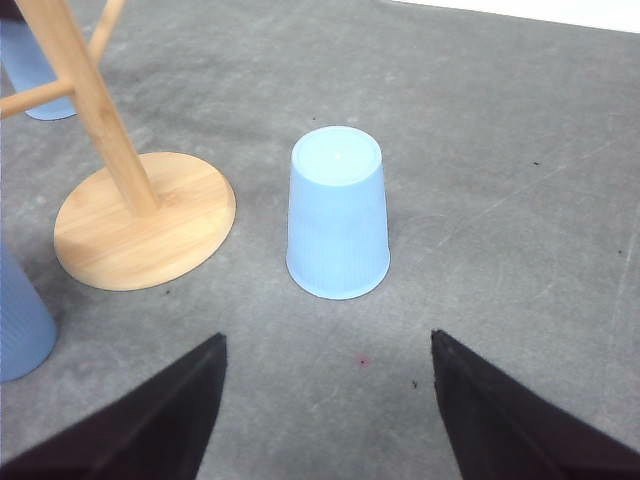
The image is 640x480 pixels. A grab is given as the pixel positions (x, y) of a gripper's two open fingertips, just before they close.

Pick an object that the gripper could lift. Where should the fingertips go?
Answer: [[274, 198], [398, 196]]

